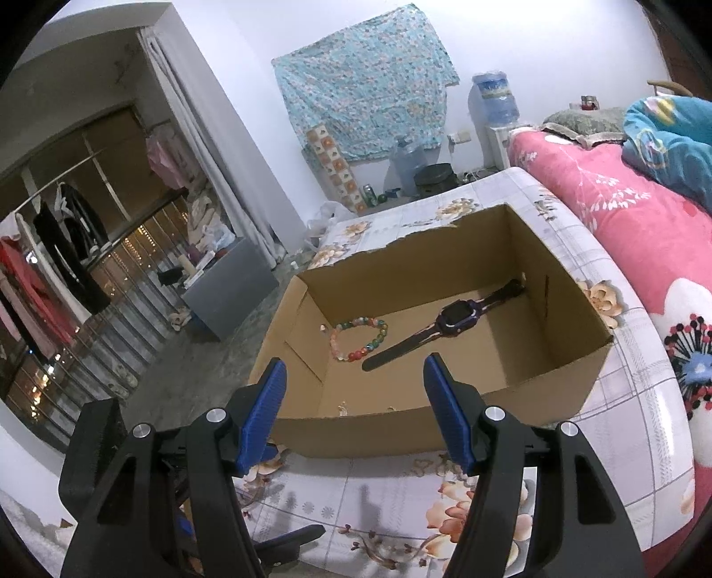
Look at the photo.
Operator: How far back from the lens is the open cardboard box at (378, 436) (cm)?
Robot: 19.7
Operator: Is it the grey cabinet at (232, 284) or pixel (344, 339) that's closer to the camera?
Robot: pixel (344, 339)
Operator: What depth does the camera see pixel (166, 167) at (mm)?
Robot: 1835
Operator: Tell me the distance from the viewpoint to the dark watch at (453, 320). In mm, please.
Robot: 318
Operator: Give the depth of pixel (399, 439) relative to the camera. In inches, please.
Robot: 7.8
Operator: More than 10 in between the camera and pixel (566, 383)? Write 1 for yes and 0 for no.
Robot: 0
